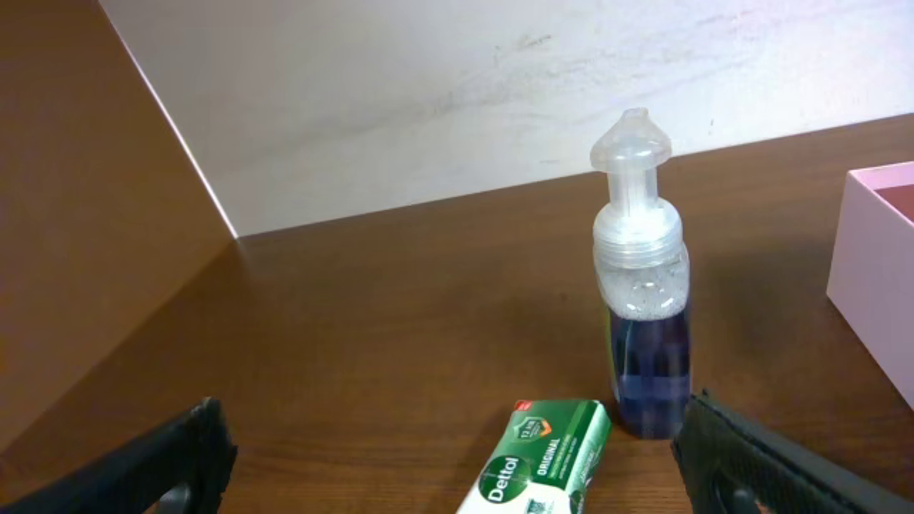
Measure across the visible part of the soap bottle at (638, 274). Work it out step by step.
Real span: about 4.2 cm
Opposite edges: (598, 280), (689, 267)
Span in the image = sqrt((689 - 598)^2 + (280 - 267)^2) = 92 px
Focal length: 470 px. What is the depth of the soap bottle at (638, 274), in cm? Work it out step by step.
Distance = focal length * real span / span in the image = 470 * 4.2 / 92 = 21.5 cm
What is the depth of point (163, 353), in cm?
50.1
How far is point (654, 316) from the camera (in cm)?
21.6
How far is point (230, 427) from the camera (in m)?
0.367
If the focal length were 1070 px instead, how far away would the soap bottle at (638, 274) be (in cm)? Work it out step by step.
Distance = focal length * real span / span in the image = 1070 * 4.2 / 92 = 48.8 cm
